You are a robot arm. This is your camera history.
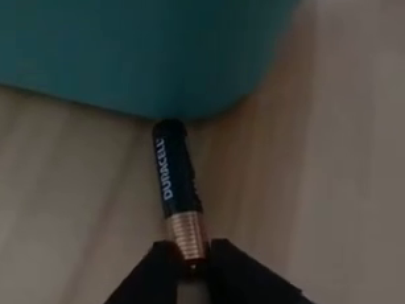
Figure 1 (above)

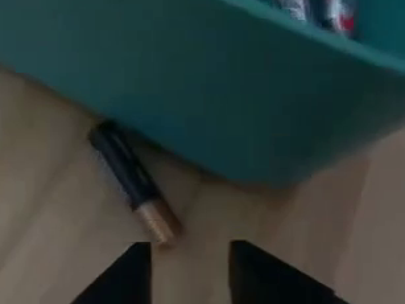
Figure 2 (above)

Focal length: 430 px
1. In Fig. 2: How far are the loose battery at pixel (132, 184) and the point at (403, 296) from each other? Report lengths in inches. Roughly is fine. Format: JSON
{"estimate_in": 4}
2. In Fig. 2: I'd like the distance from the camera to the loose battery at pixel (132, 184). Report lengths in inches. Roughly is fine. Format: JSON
{"estimate_in": 5}
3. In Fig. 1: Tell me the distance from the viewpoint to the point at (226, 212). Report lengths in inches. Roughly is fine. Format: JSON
{"estimate_in": 4}
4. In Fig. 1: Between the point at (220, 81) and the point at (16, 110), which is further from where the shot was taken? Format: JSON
{"estimate": "point at (16, 110)"}
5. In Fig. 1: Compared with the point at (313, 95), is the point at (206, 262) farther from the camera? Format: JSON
{"estimate": false}
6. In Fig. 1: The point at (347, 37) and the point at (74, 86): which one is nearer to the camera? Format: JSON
{"estimate": "point at (74, 86)"}
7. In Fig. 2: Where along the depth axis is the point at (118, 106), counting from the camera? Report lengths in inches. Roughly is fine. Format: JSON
{"estimate_in": 5}
